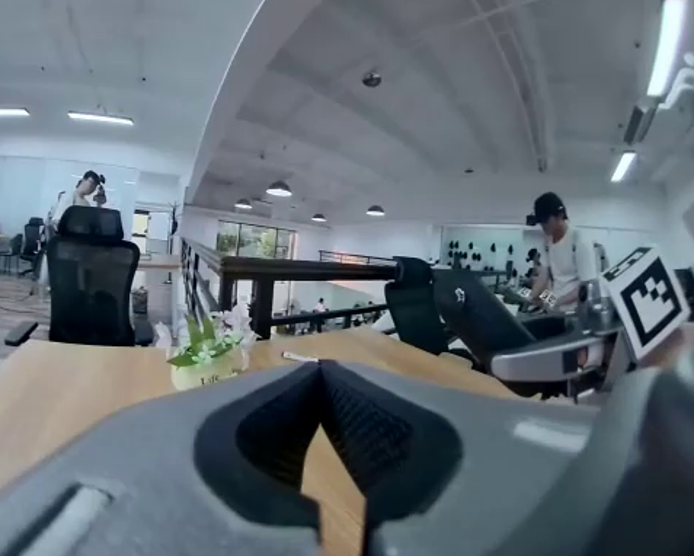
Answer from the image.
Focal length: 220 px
Measured from the camera, pixel (498, 347) is 0.2 m away.
The picture puts pixel (441, 287) at a depth of 0.2 m.
Pixel (419, 268) has a depth from the camera of 1.2 m.
Depth comparison of pixel (352, 157) and pixel (245, 127): the farther is pixel (352, 157).
